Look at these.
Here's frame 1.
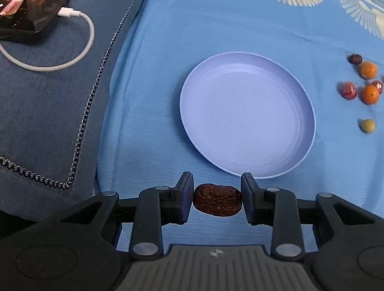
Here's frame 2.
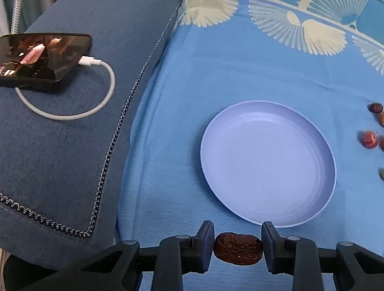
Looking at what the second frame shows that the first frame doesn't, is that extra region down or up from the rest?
Up.
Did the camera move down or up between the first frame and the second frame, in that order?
Up.
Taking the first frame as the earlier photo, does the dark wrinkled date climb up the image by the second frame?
No.
